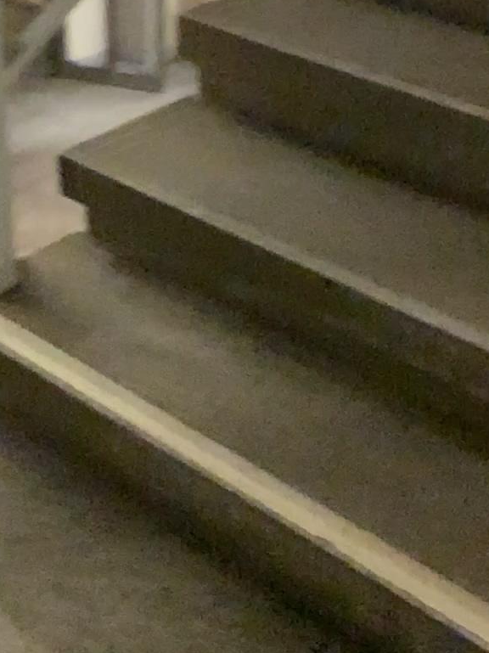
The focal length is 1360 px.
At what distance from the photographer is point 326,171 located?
7.18 ft

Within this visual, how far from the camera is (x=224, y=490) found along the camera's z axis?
1.79 metres

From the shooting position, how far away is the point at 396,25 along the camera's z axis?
231cm

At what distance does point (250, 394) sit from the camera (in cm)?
194

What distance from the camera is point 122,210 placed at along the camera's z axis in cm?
217

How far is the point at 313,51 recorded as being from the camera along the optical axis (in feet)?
7.14

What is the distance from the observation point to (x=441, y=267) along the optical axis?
76.3 inches
